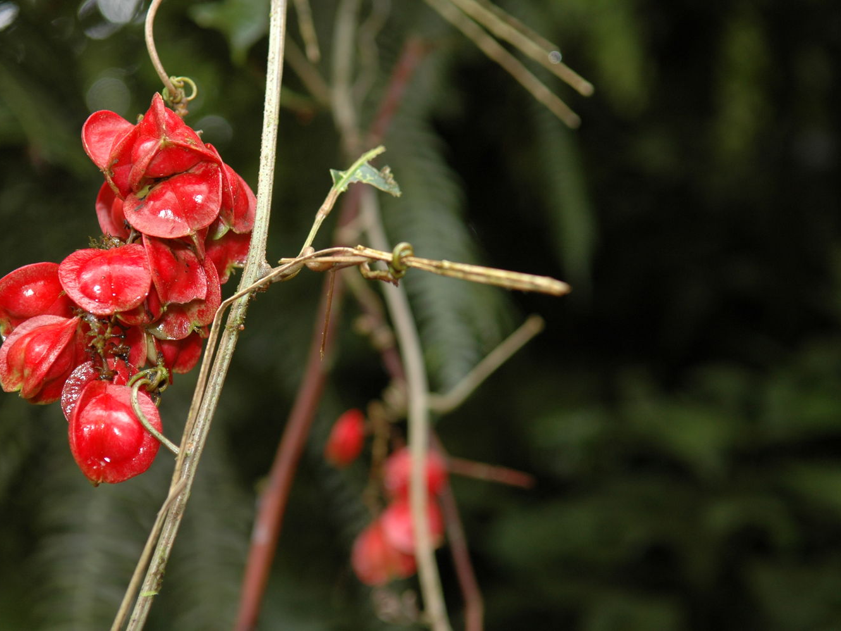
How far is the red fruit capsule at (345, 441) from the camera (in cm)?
93.1
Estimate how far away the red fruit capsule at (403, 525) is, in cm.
90.6
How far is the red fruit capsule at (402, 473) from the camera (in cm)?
94.2
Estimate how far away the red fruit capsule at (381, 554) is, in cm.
92.5
